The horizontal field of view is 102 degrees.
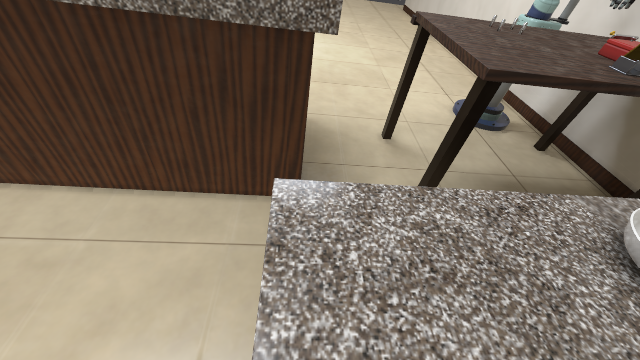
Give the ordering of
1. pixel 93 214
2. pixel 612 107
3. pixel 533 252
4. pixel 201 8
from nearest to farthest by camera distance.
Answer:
pixel 533 252
pixel 201 8
pixel 93 214
pixel 612 107

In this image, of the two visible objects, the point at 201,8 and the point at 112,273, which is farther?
the point at 112,273

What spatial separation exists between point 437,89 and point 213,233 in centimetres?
258.3

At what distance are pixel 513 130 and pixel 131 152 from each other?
278.3cm

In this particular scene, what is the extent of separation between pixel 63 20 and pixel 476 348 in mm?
1285

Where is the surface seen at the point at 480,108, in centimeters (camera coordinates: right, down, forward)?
(60.9, -27.1, 98.5)

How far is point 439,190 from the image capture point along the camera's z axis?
1.518ft

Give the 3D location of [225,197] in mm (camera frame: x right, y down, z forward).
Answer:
(-495, 92, 1361)

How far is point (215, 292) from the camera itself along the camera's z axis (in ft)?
3.342

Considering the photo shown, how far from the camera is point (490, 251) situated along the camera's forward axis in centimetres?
38.1

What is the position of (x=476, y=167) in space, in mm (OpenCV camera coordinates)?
(1094, -87, 1815)

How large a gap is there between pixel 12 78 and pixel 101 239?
2.172 ft

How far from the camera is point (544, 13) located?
1.757m

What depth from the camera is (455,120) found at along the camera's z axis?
107.3 centimetres

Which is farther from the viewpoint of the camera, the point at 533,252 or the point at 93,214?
the point at 93,214

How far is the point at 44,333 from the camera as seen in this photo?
0.863 metres

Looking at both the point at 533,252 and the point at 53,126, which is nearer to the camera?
the point at 533,252

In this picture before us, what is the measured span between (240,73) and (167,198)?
77.7 cm

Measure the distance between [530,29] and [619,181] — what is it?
1.218 m

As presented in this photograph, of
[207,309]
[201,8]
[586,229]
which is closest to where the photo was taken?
[586,229]

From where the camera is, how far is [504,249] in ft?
1.269

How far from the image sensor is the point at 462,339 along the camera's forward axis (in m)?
0.291

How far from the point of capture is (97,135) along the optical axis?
109.3 centimetres
